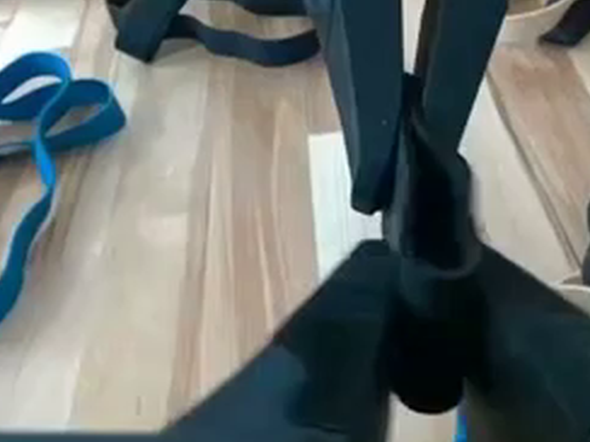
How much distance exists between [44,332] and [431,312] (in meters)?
0.24

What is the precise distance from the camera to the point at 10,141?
389 millimetres

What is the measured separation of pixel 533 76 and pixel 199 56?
176mm

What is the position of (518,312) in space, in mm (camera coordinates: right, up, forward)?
(23, -9, 81)

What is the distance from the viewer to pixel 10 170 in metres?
0.38

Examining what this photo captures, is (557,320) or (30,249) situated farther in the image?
(30,249)

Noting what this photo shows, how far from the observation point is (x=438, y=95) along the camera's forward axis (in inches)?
4.77

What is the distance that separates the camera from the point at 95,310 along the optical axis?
30.7 cm

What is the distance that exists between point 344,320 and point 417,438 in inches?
7.12

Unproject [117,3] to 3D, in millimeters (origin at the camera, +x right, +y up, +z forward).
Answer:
(-105, 129, 462)

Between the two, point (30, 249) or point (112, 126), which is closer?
point (30, 249)

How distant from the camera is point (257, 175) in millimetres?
347

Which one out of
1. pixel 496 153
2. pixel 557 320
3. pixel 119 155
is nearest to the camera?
pixel 557 320

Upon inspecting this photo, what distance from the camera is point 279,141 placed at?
1.185ft

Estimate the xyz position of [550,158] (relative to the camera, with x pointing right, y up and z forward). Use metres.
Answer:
(0.108, 0.027, 0.324)

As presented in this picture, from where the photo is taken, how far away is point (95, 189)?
0.36 meters

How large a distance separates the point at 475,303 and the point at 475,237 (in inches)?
0.61

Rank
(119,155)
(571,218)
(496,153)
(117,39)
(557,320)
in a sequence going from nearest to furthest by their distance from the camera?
(557,320), (571,218), (496,153), (119,155), (117,39)

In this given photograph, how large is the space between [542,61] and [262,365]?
0.34 m

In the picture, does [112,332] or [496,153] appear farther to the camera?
[496,153]

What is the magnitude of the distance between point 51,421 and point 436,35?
20.8 centimetres

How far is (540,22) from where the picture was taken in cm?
36.7

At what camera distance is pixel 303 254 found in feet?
1.01
